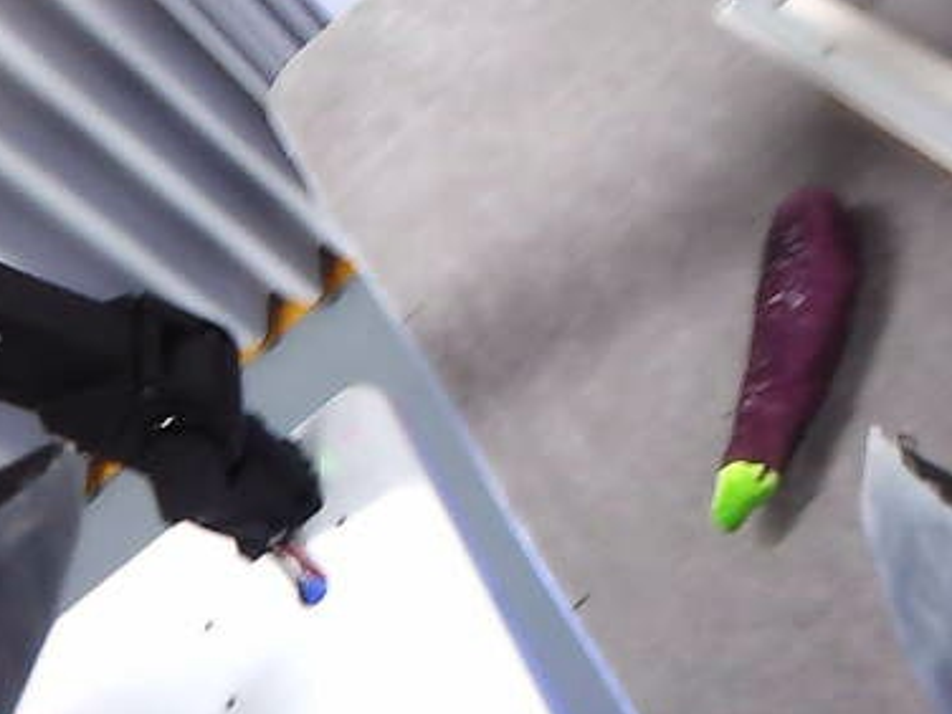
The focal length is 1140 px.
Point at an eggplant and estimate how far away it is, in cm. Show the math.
Pixel: (808, 264)
Edge pixels: (750, 355), (831, 372)
Span in the image = sqrt((831 - 750)^2 + (372 - 355)^2) = 83 px
Actual span: about 3.5 cm
Distance from the camera = focal length * actual span / span in the image = 1140 * 3.5 / 83 = 48.1 cm
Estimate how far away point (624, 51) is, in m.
0.713
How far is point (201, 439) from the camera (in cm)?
54.9
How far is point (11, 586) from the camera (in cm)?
11.0
